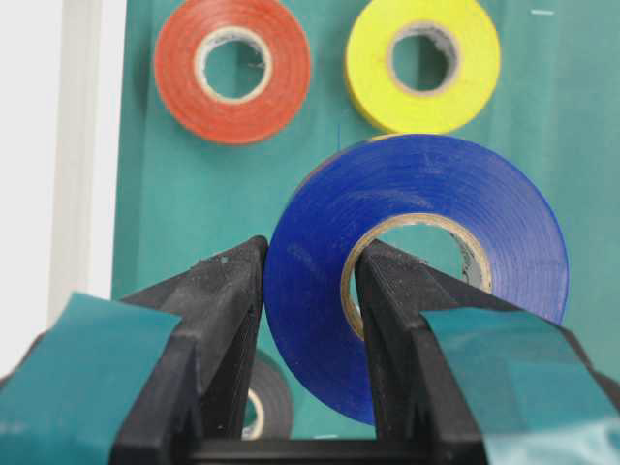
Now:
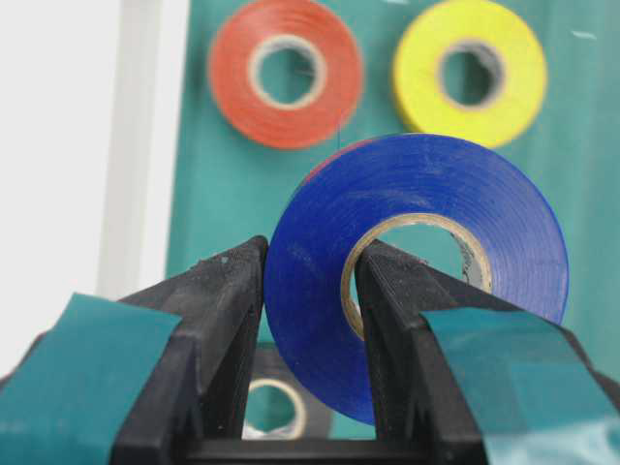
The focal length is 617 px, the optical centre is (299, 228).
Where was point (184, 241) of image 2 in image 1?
[137, 246]
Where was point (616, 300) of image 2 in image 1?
[585, 283]
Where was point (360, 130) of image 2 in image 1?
[314, 121]
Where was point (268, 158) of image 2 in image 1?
[220, 155]
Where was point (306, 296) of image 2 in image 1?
moved
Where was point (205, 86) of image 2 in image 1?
[150, 84]
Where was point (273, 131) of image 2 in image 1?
[222, 127]
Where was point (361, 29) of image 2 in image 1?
[310, 17]
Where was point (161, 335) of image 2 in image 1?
on the gripper
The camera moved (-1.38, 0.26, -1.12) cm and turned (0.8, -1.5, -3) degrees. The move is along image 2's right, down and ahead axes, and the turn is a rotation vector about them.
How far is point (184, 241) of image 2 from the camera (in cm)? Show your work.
Match in image 1: (137, 246)
Lens distortion: small
Corrected for the turn = (137, 246) rotated by (-0.8, 1.5, 3) degrees = (153, 246)
Parallax in x = 153 - 184 = -31 px
Pixels from centre = 153 - 299 = -146 px
Depth = (focal length * move right - pixels from centre * move ahead) / parallax = (617 * (-1.38) - (-146) * (-1.12)) / (-31) = (-851.46 - 163.52) / (-31) = -1014.98 / (-31) = 32.7 cm
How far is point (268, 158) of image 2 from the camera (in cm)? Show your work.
Match in image 1: (220, 155)
Lens distortion: small
Corrected for the turn = (220, 155) rotated by (-0.8, 1.5, 3) degrees = (240, 160)
Parallax in x = 240 - 268 = -28 px
Pixels from centre = 240 - 299 = -59 px
Depth = (focal length * move right - pixels from centre * move ahead) / parallax = (617 * (-1.38) - (-59) * (-1.12)) / (-28) = (-851.46 - 66.08) / (-28) = -917.54 / (-28) = 32.8 cm
